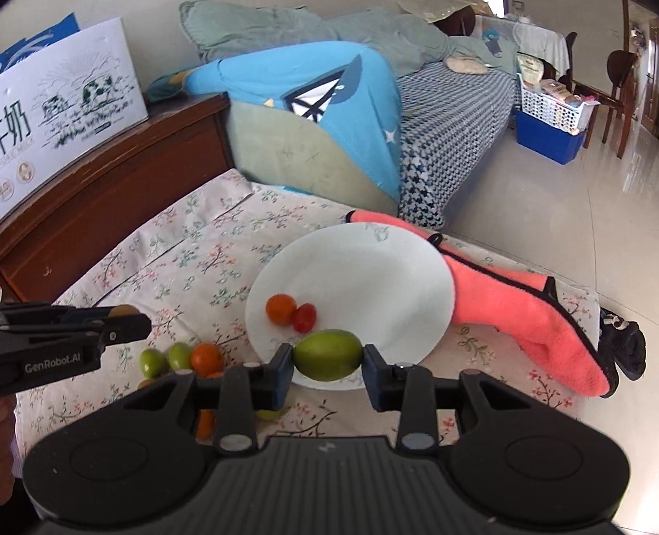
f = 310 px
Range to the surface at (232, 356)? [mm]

279 millimeters

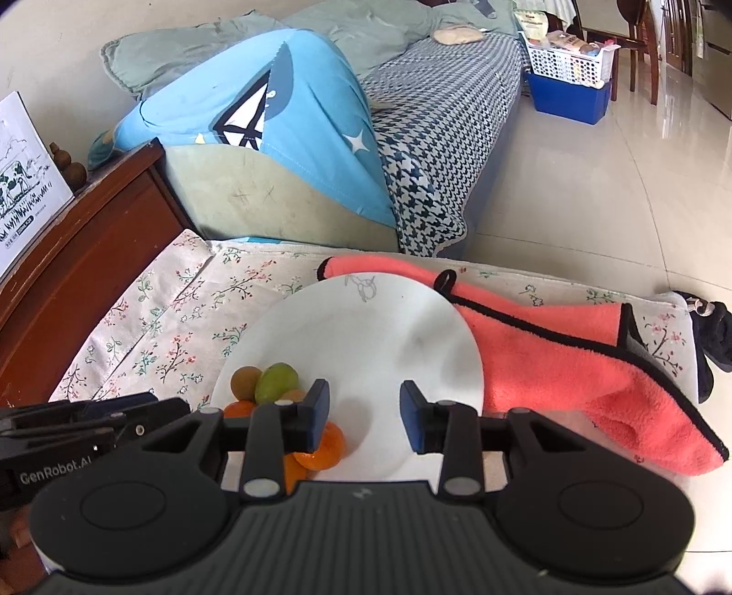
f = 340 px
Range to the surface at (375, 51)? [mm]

915 millimeters

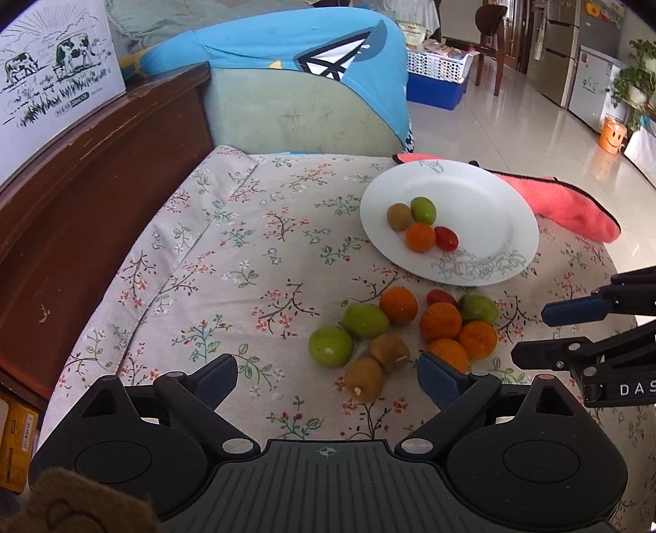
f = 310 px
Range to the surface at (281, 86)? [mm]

387 millimeters

